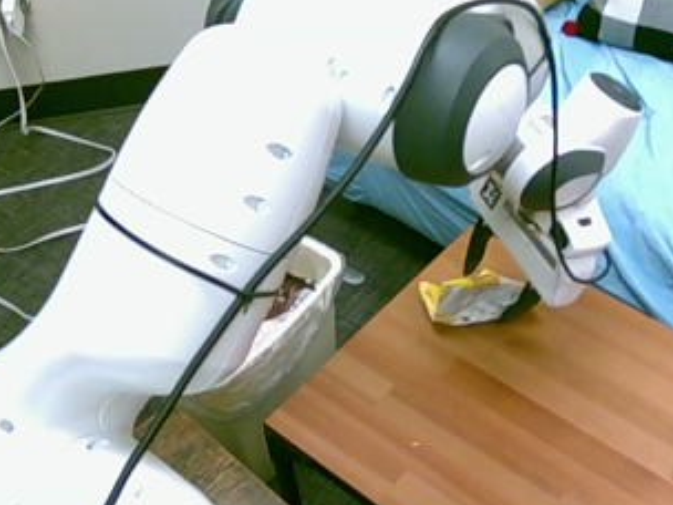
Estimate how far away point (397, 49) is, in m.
0.482
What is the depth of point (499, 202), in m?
1.067
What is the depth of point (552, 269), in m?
1.009
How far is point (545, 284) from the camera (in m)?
1.022
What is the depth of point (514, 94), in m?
0.489
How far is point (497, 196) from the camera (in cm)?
106.8
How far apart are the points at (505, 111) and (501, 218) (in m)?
0.585
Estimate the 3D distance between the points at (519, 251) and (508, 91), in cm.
57.7
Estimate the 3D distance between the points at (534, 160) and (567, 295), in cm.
21.5
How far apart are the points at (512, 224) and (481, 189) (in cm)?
6.9
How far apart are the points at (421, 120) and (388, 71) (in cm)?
3.4
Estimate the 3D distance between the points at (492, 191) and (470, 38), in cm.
60.0
